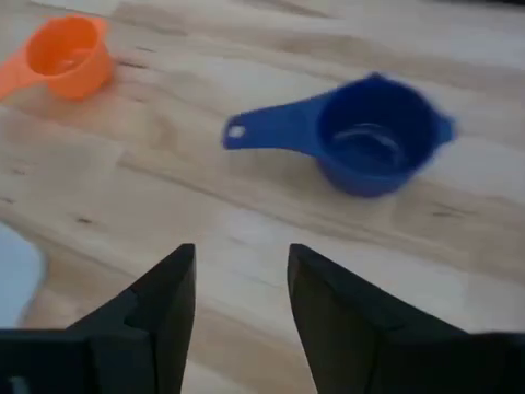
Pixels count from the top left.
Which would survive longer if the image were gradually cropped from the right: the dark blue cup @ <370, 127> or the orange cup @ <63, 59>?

the orange cup

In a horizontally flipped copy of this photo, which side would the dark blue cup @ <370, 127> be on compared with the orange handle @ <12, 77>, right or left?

left

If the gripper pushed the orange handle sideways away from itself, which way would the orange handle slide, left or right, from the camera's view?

left

